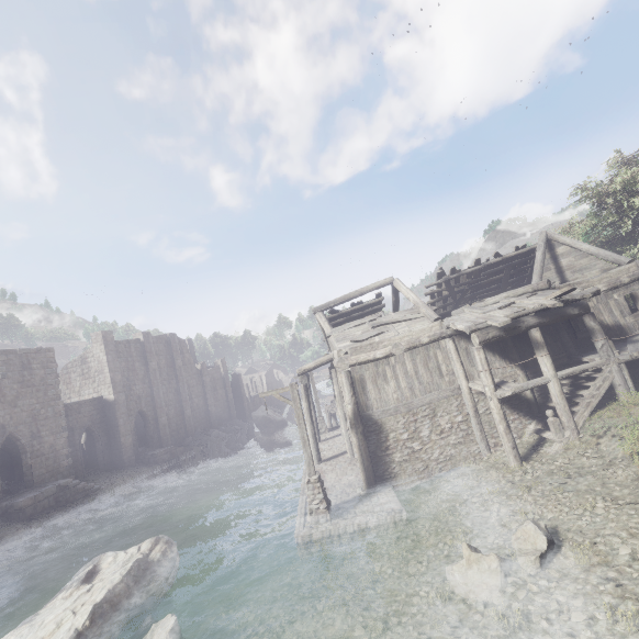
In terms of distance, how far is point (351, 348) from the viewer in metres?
15.8

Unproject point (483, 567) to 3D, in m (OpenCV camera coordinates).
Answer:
(3.75, 5.69, 8.06)

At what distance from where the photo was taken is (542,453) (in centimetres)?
1319

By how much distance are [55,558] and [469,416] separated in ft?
66.3

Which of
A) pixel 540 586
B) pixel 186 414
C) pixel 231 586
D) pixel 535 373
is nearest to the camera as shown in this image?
pixel 540 586

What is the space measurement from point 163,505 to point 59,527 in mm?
5443

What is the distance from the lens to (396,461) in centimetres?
1501

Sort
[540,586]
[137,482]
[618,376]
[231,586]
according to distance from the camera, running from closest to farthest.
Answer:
[540,586]
[231,586]
[618,376]
[137,482]

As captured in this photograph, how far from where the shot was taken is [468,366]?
1556 centimetres

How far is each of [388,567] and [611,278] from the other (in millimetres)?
15570

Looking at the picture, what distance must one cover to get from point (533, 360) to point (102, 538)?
75.4 feet

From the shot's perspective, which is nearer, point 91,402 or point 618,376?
point 618,376

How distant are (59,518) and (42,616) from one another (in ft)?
47.7

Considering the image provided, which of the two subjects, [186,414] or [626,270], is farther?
[186,414]

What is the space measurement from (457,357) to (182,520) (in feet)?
54.4

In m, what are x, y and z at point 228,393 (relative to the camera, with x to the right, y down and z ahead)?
(-13.11, 10.79, 50.39)

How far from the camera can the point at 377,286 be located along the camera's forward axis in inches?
799

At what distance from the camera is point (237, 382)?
54.9m

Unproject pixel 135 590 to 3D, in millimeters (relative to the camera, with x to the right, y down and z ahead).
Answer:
(-5434, 8006, 10213)

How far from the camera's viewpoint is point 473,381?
15.4 m

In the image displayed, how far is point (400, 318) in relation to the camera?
16926mm

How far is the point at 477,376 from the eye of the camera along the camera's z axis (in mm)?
15478

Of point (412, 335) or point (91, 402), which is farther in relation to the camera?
point (91, 402)
